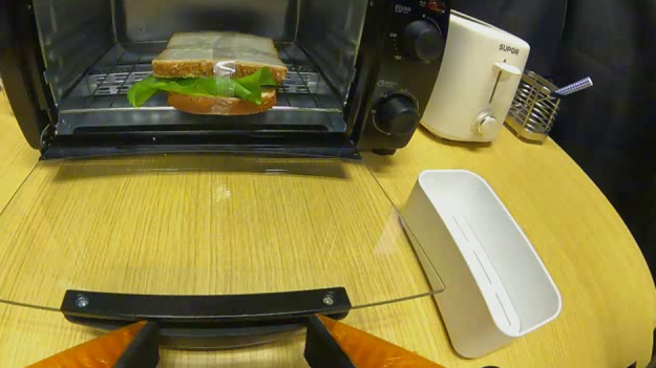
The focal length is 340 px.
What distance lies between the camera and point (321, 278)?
20.4cm

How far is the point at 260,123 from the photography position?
0.26 m

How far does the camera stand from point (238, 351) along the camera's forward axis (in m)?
0.15

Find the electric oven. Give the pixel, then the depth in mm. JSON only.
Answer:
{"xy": [221, 52], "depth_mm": 231}

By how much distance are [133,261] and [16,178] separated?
16.1cm

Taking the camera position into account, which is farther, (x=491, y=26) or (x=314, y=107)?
(x=491, y=26)

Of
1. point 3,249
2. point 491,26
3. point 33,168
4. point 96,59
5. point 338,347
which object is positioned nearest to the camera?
point 338,347

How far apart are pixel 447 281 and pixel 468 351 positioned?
0.05 metres

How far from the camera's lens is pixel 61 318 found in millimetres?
131

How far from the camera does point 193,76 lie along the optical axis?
8.42 inches

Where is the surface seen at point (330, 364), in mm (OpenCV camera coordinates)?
(6, 78, 113)

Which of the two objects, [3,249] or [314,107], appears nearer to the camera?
[3,249]

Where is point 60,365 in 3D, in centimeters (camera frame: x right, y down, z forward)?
(-8.4, 7.3, 7.0)

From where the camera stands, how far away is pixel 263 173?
0.894ft

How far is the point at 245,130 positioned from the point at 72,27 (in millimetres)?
201

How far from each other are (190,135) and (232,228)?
9.3 centimetres

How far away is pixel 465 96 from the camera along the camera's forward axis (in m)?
0.34

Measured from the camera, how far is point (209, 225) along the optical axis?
8.54 inches
